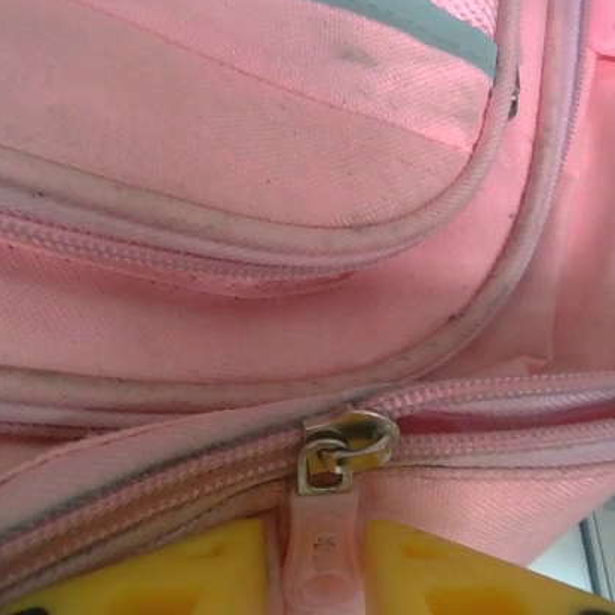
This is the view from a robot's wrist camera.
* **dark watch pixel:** dark watch not visible
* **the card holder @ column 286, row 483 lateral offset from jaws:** card holder not found
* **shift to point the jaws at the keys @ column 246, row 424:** not visible
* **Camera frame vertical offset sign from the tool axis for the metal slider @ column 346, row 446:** up
